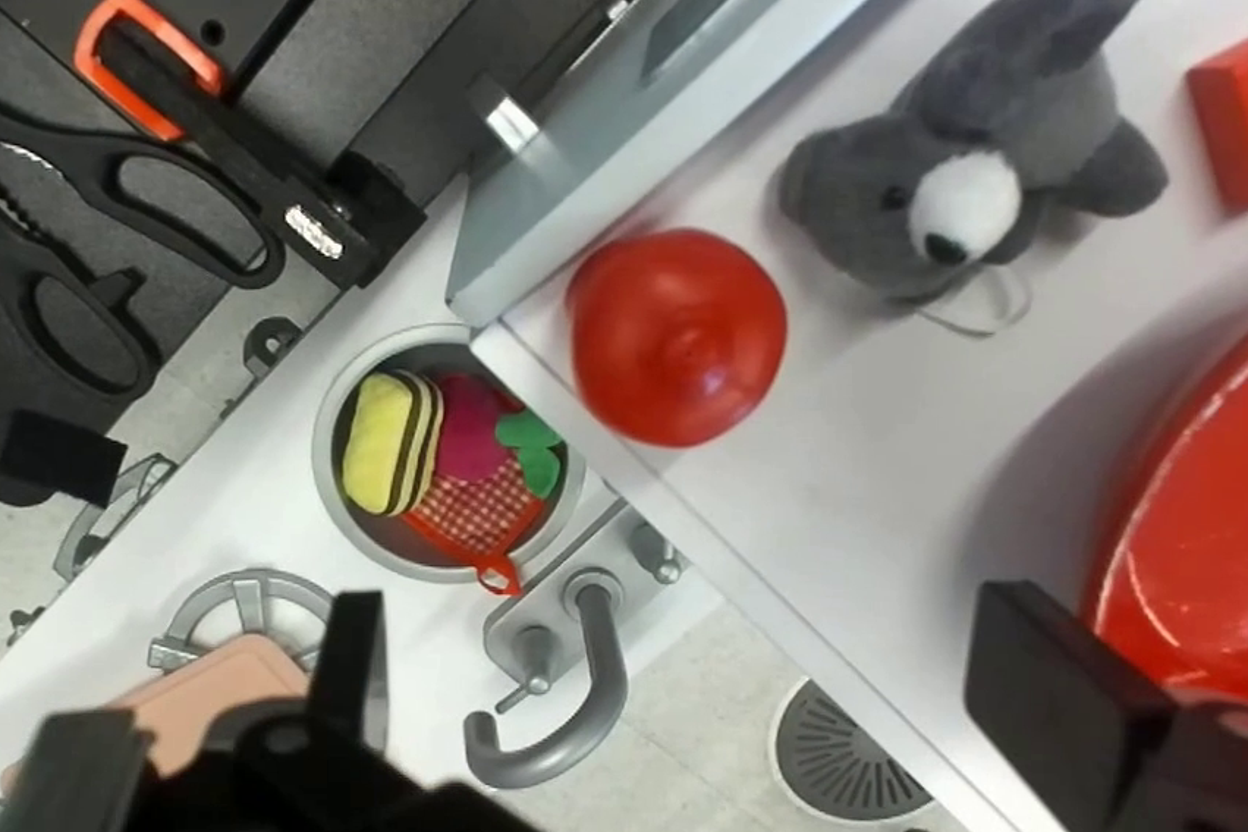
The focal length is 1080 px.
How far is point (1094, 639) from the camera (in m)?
0.137
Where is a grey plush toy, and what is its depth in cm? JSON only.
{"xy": [918, 188], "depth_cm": 18.6}
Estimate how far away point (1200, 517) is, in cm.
24.4
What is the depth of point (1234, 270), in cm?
22.5
